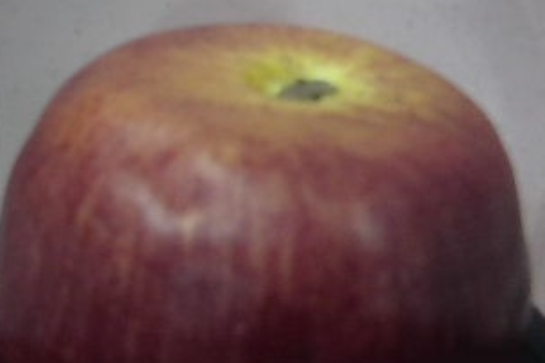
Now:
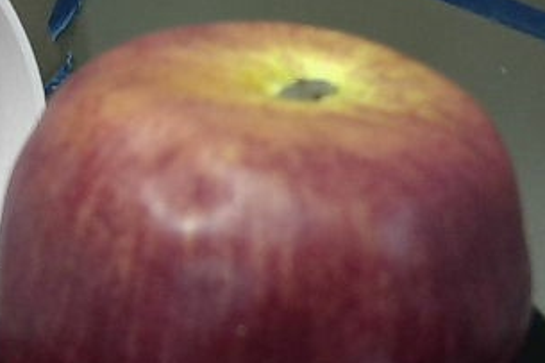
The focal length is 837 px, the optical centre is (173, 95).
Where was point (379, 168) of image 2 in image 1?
moved
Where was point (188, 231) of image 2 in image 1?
moved
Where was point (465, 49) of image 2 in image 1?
out of view
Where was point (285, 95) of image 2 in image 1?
moved
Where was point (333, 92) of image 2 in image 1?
moved
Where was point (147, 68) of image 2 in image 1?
moved
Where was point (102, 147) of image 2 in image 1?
moved
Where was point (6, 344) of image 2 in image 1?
on the gripper
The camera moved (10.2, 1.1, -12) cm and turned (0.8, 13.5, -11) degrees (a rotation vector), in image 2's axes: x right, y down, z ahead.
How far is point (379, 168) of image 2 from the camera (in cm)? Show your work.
Match in image 1: it moved, so can't triangulate
Estimated depth ≈ 10.6 cm
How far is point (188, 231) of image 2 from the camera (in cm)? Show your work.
Match in image 1: it moved, so can't triangulate
Estimated depth ≈ 9.8 cm
